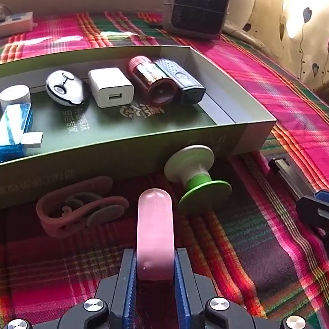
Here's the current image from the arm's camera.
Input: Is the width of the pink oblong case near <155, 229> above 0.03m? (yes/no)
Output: no
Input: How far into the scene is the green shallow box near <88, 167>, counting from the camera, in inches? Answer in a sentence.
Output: The camera sees the green shallow box near <88, 167> at a depth of 5.3in.
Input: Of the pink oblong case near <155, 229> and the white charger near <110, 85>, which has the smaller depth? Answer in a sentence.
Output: The nearer to the camera, of the pink oblong case near <155, 229> and the white charger near <110, 85>, is the pink oblong case.
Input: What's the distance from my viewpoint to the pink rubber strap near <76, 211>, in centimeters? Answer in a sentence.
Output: Seen from the camera, the pink rubber strap near <76, 211> lies at a depth of 12.3cm.
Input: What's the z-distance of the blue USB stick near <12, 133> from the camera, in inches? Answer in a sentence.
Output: The blue USB stick near <12, 133> has a depth from the camera of 5.9in.
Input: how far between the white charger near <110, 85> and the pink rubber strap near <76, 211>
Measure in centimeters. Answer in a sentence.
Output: The white charger near <110, 85> and the pink rubber strap near <76, 211> sit about 12.0cm from each other.
